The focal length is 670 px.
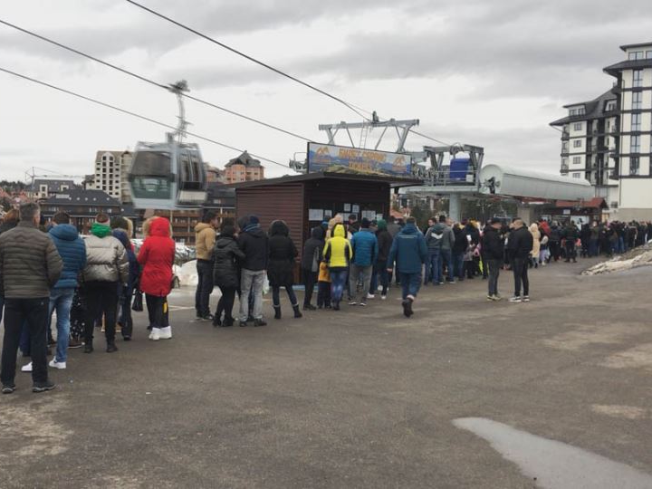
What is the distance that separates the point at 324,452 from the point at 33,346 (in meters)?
3.37

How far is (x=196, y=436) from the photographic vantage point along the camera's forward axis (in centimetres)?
541

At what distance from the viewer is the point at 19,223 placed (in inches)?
274

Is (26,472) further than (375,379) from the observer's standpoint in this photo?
No

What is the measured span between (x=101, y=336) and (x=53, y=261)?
140 inches

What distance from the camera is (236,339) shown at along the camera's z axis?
982cm

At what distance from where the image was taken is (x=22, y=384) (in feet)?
23.1

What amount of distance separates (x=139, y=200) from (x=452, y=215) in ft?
72.7

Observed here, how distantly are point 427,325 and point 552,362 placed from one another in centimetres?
312

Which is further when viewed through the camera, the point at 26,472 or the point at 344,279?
the point at 344,279

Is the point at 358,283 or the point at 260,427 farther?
the point at 358,283

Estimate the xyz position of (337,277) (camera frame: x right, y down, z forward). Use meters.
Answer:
(0.22, 0.65, 13.18)

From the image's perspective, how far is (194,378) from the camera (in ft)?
24.1

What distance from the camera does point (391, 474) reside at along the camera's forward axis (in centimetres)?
467

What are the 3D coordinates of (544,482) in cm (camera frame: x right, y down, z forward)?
(150, 163, 460)

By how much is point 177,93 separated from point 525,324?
13909 mm

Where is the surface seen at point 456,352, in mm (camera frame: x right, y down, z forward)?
(1769, 1462, 9072)

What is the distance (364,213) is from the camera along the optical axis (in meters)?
18.2

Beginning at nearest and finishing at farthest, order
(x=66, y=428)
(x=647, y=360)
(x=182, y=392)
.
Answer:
1. (x=66, y=428)
2. (x=182, y=392)
3. (x=647, y=360)

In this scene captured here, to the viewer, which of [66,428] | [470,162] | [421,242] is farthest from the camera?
[470,162]

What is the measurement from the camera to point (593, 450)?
5.24 m

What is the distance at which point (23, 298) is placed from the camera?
21.7ft

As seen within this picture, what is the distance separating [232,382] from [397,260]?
625 centimetres
